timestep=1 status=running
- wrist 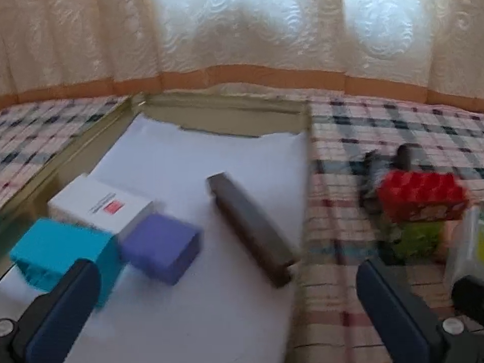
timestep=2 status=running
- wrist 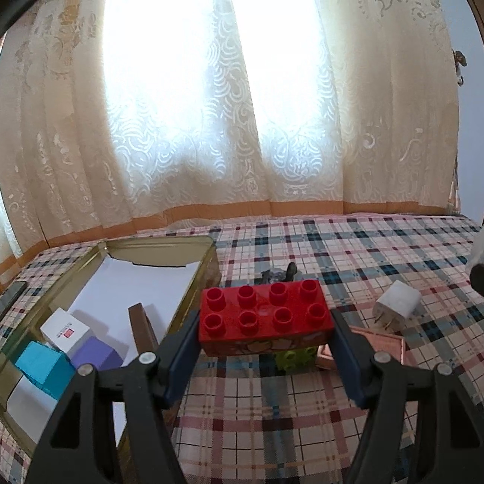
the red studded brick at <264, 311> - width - 3.3 centimeters
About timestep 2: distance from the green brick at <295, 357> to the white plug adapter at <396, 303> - 11.3 centimeters
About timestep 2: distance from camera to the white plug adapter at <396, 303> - 19.0 centimeters
